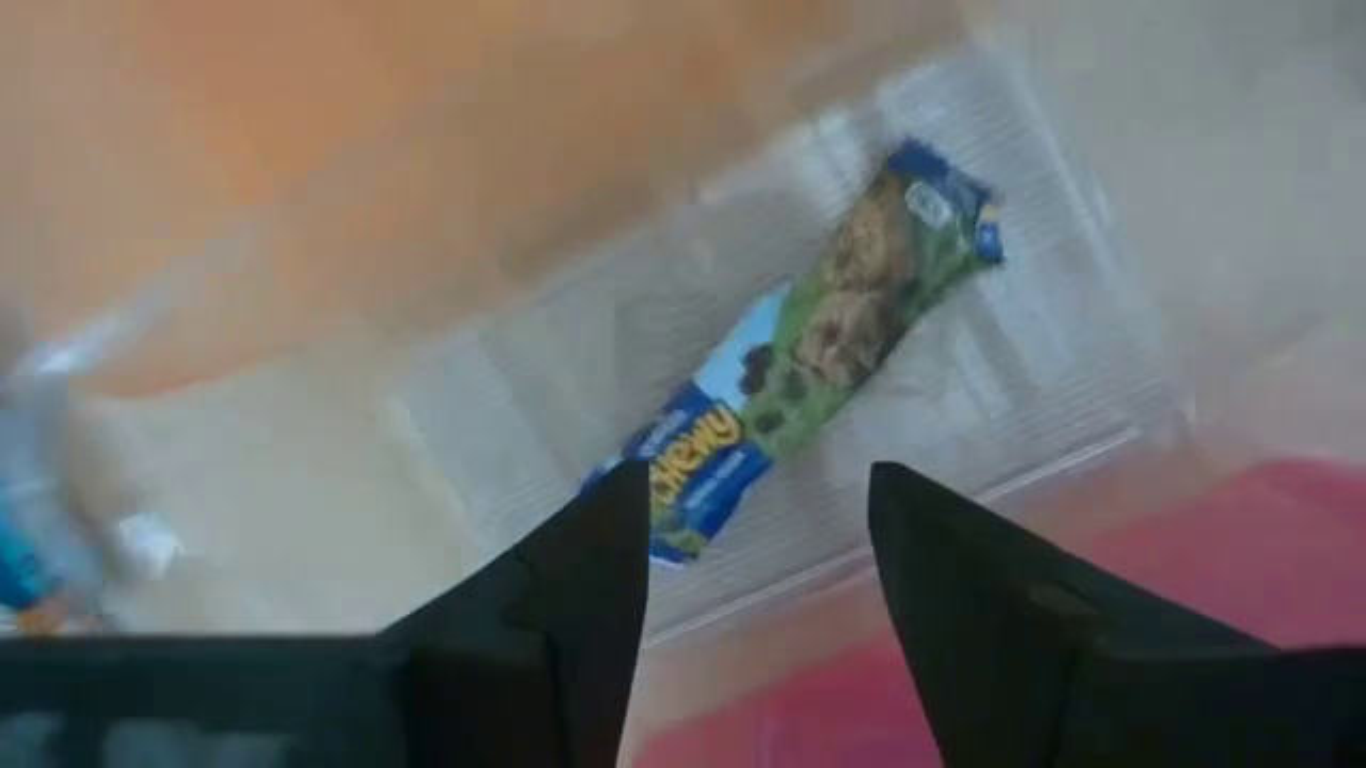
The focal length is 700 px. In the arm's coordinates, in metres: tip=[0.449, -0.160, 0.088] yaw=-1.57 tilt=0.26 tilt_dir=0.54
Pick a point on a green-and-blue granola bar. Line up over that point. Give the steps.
Green-and-blue granola bar: pixel (822, 344)
Where the gripper would land: (756, 432)
Gap right in the picture ≈ 0.015 m
Gap up in the picture ≈ 0.021 m
Picture right, in the arm's axes = (cos(yaw), sin(yaw)) = (cos(-1.57), sin(-1.57)) = (0.001, -1.000)
Picture up, in the arm's axes = (-sin(yaw), cos(yaw)) = (1.000, 0.001)
Move = gap right × picture right + gap up × picture up = 0.015 × (0.001, -1.000) + 0.021 × (1.000, 0.001) = (0.021, -0.015) m
Goal = tip + move = (0.449, -0.160) + (0.021, -0.015) = (0.470, -0.175) m
Distance to move = √(0.021² + (-0.015)²) = 0.026 m
Lined up before the move (within 0.02 m)? 0.026 ≥ 0.02, so no
